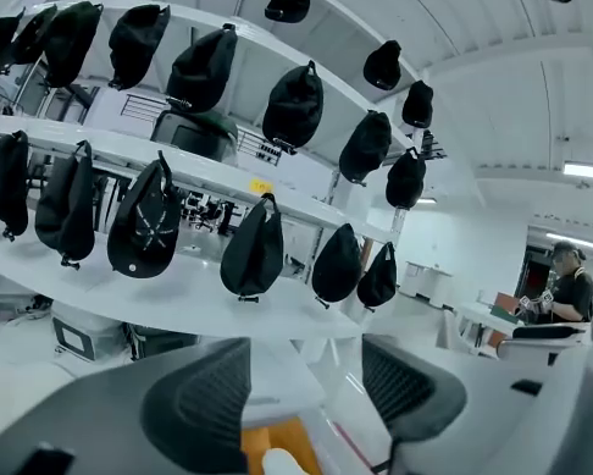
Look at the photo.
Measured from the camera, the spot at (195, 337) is 74.3 centimeters away.
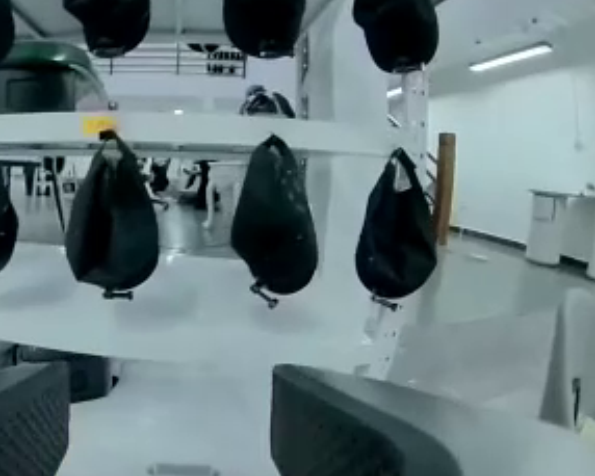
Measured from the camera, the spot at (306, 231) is 46.3 centimeters away.
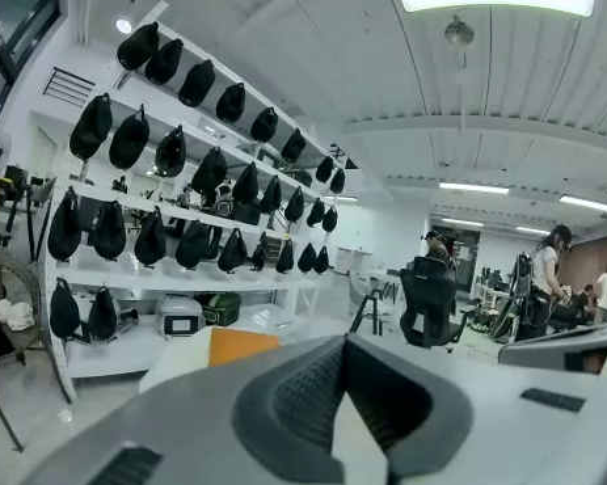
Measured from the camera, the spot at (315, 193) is 172.0 centimeters away.
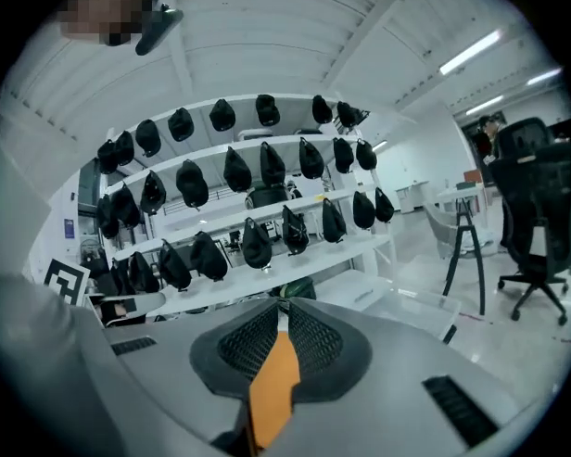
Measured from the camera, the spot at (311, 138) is 84.1 centimeters away.
